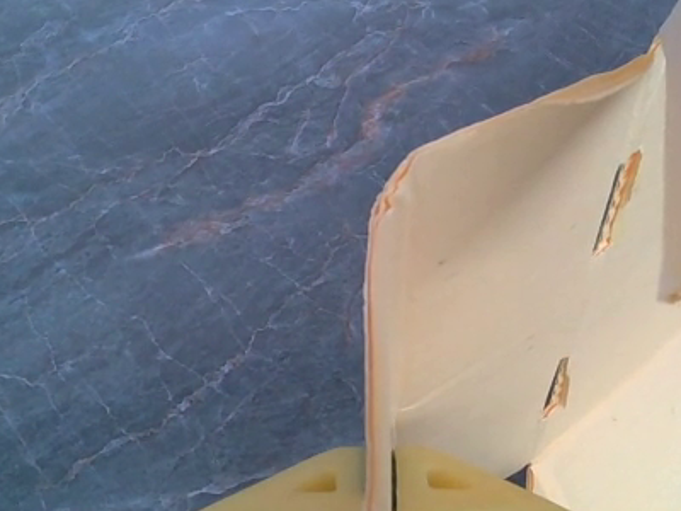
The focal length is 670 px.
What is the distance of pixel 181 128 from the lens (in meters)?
0.250

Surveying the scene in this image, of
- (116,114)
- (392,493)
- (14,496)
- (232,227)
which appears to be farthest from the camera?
(116,114)

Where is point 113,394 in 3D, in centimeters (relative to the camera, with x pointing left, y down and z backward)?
(6.6, 4.0, -19.8)

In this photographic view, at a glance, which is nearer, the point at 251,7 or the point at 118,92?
the point at 118,92

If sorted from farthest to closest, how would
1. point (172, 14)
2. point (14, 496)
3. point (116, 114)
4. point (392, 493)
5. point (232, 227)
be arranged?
point (172, 14)
point (116, 114)
point (232, 227)
point (14, 496)
point (392, 493)

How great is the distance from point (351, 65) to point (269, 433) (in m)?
0.151

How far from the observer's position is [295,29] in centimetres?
27.9

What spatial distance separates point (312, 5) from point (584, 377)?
204 millimetres

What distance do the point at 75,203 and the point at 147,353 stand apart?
2.47 inches

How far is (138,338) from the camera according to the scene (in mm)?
207

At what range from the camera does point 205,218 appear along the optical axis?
0.230m

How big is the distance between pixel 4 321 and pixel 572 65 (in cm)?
23.4

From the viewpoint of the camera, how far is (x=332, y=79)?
0.871ft

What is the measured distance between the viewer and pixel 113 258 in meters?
0.221

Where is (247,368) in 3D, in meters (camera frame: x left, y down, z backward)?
(0.028, 0.034, -0.203)

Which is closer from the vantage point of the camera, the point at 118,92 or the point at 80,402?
the point at 80,402

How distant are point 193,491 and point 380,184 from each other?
11.8 centimetres

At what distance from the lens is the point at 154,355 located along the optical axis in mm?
205

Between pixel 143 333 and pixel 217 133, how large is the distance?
0.266ft

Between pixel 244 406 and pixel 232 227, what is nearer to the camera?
pixel 244 406

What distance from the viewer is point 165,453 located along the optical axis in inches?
7.49

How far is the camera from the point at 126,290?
8.47 inches

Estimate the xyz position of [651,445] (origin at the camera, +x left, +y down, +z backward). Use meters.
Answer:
(-0.082, 0.050, -0.173)
